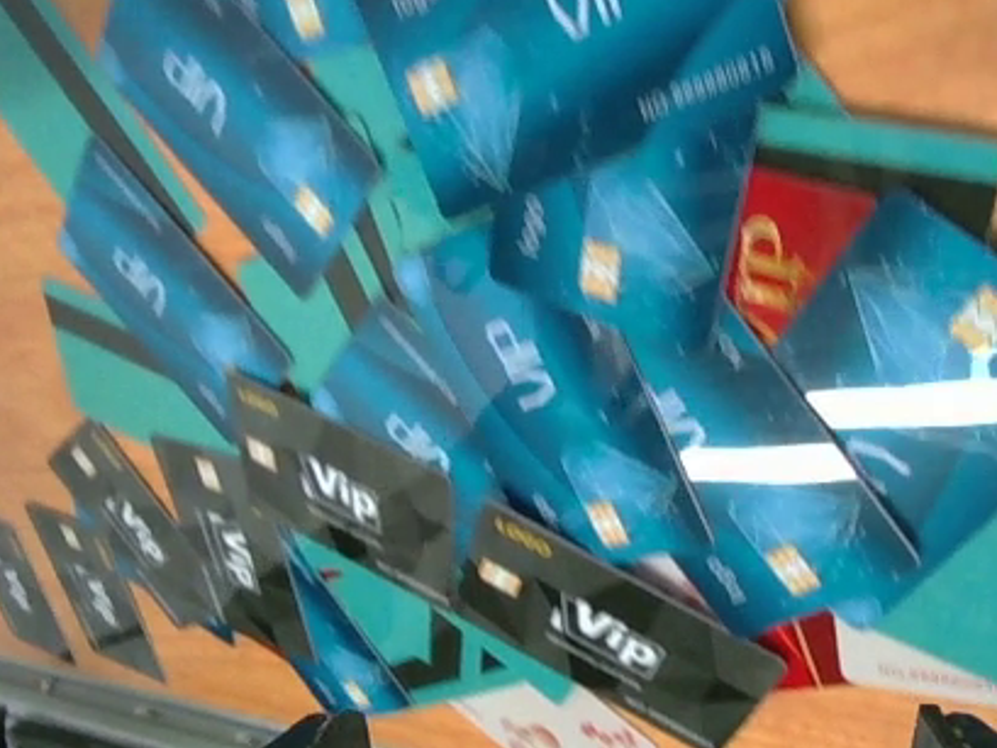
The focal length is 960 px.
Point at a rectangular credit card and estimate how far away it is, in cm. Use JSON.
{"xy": [247, 125], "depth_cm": 23.5}
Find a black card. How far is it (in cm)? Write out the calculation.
Location: (632, 644)
Edges: (471, 555), (751, 709)
Size in pixels = sqrt((751 - 471)^2 + (709 - 555)^2) = 320 px
Actual size ≈ 8.4 cm
Distance from the camera = focal length * actual size / size in pixels = 960 * 8.4 / 320 = 25.2 cm
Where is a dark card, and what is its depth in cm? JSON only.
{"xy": [344, 490], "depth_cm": 28.2}
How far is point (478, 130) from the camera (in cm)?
19.7
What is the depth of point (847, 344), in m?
0.181
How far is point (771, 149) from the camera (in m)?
0.171
